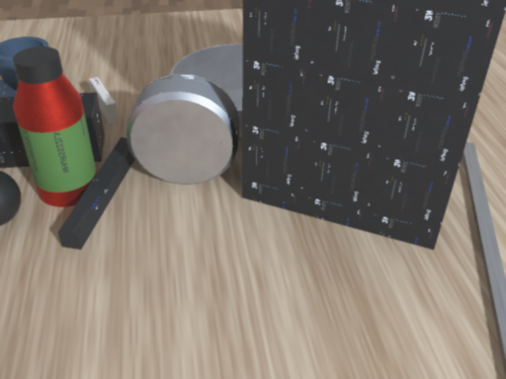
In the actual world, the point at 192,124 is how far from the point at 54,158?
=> ~4.0 inches
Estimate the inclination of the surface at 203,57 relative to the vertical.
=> ~10°
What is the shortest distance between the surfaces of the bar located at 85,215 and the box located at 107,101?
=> ~1.7 inches
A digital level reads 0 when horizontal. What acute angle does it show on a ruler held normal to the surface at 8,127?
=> ~1°
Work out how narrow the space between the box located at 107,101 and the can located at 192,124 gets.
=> ~2.7 inches
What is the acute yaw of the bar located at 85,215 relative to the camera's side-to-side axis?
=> ~79°
